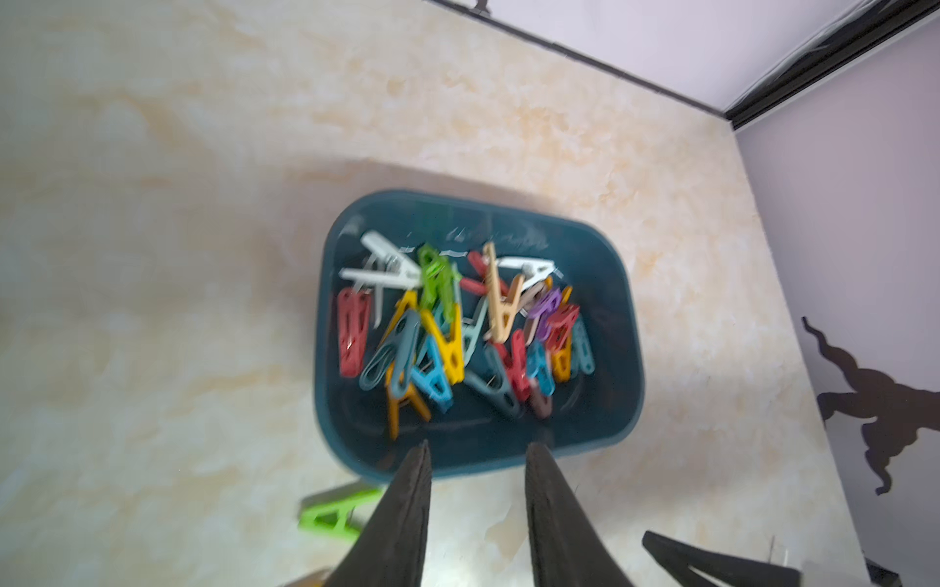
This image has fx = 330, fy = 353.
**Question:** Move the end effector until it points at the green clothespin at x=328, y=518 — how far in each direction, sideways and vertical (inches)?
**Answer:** Left 3.5 in, then down 5.0 in

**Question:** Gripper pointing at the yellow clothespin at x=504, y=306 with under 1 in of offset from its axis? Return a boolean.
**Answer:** False

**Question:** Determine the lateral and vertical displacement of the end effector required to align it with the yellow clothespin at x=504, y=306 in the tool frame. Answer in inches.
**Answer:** Right 1.1 in, then down 2.0 in

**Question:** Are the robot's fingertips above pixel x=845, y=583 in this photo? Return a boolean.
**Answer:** True

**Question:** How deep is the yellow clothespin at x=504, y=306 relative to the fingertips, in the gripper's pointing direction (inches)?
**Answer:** Approximately 6.7 in

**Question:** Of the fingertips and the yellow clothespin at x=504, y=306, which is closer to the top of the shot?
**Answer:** The yellow clothespin at x=504, y=306

